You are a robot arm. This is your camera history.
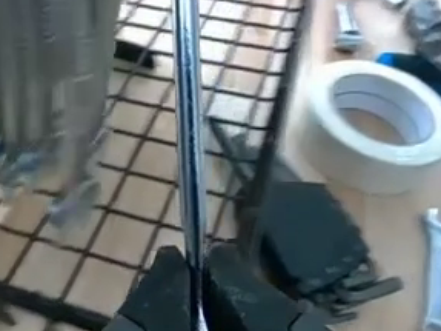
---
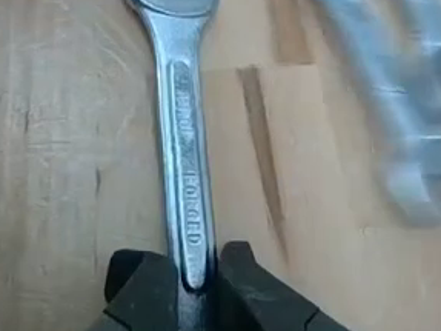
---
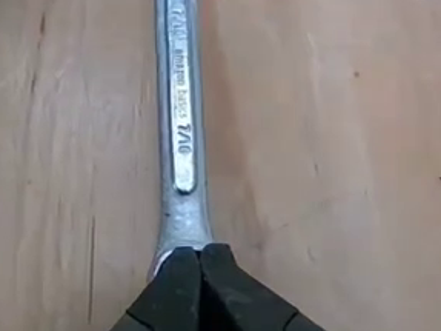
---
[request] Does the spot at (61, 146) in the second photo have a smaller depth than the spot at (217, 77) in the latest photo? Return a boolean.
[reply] true
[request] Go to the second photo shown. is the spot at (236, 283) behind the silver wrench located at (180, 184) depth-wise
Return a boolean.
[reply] false
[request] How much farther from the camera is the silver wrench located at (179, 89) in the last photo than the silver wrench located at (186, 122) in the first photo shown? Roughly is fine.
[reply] 3 cm
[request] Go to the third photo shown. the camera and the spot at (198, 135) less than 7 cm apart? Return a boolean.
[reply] false
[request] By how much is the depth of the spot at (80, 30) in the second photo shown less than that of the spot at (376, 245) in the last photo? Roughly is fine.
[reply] 2 cm
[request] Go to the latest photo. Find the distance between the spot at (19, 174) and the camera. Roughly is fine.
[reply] 12 cm
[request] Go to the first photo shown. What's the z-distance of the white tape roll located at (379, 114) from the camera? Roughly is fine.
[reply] 46 cm
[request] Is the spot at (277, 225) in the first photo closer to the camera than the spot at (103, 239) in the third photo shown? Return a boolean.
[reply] false
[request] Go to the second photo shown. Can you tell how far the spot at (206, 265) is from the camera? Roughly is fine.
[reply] 10 cm
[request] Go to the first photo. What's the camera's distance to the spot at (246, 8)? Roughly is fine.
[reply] 53 cm
